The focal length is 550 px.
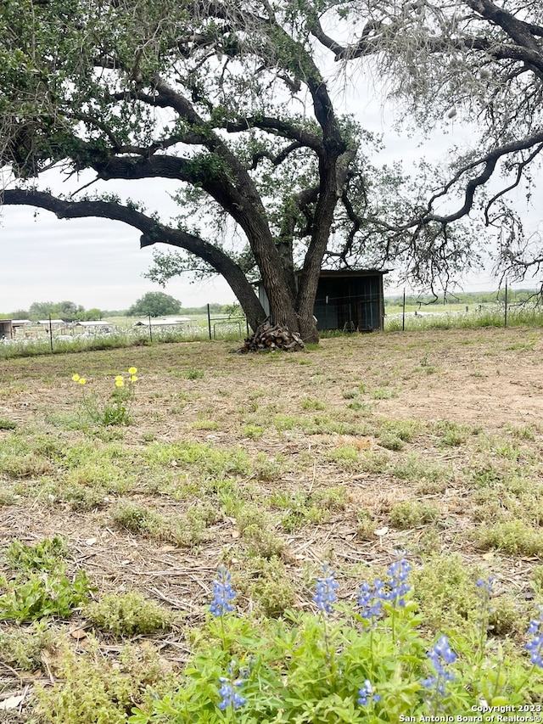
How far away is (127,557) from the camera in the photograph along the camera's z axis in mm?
2646

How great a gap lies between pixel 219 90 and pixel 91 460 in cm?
958

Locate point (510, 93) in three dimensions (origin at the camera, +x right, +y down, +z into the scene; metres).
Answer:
(4.31, -4.84, 9.88)

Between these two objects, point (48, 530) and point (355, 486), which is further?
point (355, 486)

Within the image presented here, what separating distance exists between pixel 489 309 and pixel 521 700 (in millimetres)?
18447

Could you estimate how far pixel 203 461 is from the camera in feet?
12.8

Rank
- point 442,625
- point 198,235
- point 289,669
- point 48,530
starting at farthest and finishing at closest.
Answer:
point 198,235 → point 48,530 → point 442,625 → point 289,669

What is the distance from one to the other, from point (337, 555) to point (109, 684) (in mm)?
1182

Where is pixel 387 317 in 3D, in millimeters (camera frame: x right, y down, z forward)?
(4412, -1713, 20844)

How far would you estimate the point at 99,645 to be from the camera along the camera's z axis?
1.99 m

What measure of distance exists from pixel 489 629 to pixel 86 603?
155 cm

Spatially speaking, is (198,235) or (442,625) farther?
(198,235)

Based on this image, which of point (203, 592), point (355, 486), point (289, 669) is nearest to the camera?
point (289, 669)

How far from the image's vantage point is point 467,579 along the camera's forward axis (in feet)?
7.27

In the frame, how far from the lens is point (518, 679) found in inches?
54.1

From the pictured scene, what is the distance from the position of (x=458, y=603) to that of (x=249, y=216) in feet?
38.5

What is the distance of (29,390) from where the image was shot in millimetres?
7527

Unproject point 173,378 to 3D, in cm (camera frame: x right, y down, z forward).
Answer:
(-154, 27, 857)

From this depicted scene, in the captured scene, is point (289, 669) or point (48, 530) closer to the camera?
point (289, 669)

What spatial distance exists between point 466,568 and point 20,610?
5.93 feet

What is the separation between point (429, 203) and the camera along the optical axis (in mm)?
17172

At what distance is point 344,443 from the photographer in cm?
434

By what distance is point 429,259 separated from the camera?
17094 millimetres
